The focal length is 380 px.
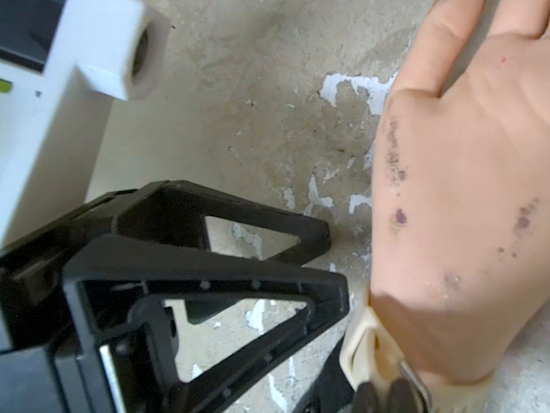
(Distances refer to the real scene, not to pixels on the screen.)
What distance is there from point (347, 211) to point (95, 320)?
115 mm

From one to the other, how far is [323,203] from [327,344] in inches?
2.69

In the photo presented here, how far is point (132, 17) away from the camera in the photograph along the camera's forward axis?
0.134 meters

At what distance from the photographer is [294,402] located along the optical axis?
21.7cm

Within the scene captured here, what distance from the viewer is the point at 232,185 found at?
272 millimetres

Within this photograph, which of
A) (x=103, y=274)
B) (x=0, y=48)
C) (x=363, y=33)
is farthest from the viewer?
(x=363, y=33)

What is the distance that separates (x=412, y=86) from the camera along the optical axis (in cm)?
13.2

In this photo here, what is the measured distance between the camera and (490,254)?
0.101 m

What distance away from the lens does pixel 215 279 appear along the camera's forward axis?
126 millimetres

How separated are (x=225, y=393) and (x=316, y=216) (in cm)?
9.9

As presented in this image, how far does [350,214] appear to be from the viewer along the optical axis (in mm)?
193

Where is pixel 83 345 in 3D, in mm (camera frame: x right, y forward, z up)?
(-47, 118, -33)

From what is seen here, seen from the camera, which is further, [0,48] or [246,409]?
[246,409]

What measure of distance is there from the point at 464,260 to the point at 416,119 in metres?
0.048

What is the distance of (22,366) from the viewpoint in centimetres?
12.3

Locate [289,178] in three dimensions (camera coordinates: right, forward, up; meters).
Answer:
(0.011, 0.229, 0.016)

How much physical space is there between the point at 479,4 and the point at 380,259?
0.099 m

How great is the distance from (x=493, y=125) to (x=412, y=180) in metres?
0.030

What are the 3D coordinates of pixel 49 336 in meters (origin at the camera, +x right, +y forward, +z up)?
(-0.058, 0.126, -0.032)

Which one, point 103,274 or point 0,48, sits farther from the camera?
point 0,48

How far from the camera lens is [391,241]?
0.394ft

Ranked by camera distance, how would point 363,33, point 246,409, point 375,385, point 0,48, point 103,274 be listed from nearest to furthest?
point 375,385 → point 103,274 → point 0,48 → point 363,33 → point 246,409
